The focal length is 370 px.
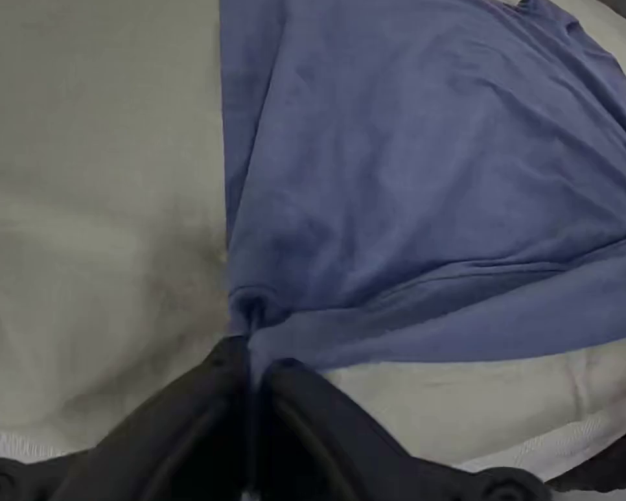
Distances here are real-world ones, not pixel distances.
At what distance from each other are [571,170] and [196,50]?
0.312 metres

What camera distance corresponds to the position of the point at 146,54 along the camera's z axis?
0.709 feet

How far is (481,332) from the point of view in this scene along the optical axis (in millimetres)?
186

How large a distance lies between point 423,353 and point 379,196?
86 millimetres

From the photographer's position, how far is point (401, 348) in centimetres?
17.1

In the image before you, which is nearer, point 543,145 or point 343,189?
point 343,189

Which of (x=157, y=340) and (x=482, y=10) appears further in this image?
(x=482, y=10)

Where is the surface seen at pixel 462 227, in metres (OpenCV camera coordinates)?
(0.088, -0.011, 0.207)

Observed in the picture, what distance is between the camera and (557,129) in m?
0.272

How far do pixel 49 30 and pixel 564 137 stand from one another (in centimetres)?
45.9

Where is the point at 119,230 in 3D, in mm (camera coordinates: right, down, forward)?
(-89, -7, 155)

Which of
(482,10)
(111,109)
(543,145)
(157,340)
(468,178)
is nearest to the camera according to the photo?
(157,340)

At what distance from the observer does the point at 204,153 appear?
185mm

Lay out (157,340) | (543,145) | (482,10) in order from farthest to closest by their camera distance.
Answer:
(482,10), (543,145), (157,340)

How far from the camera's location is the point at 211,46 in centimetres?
23.2

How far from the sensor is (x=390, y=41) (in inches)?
10.62

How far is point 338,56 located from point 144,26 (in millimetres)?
158

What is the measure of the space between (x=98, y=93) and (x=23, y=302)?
14.1 centimetres

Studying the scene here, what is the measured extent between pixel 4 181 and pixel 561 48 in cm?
58.2

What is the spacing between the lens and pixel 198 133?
0.626 ft

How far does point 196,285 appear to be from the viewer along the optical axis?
6.14 inches

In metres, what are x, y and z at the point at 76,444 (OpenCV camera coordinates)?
(-0.090, 0.084, 0.117)

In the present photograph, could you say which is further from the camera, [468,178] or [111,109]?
[468,178]
